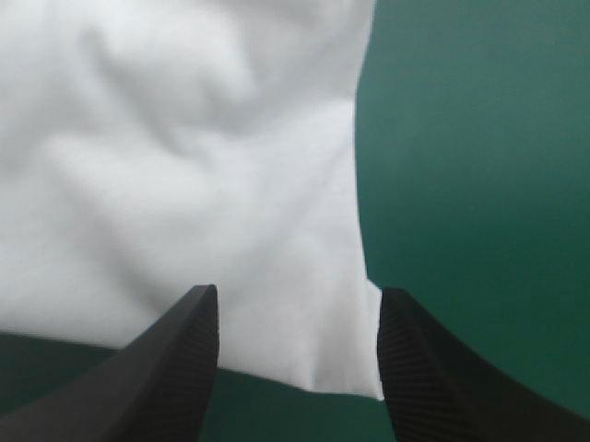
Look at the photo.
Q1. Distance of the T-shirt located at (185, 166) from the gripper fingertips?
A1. 5.5 centimetres.

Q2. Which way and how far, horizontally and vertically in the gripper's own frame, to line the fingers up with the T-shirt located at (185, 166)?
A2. 3.3 centimetres to the left, then 3.5 centimetres up.

